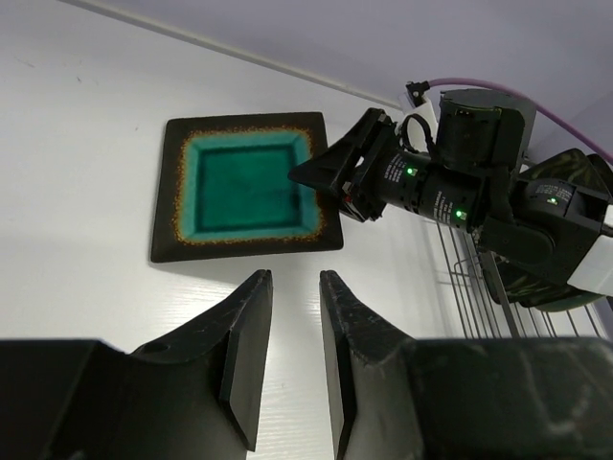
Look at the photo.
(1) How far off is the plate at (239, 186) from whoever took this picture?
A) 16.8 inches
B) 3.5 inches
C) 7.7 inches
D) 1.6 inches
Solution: A
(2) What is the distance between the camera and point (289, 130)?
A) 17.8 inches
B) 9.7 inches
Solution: A
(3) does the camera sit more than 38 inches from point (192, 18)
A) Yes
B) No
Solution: B
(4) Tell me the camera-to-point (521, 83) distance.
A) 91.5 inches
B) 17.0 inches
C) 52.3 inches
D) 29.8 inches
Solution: D
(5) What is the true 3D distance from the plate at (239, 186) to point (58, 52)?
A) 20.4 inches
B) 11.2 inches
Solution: B
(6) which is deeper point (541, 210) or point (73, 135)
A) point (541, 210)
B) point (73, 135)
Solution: B
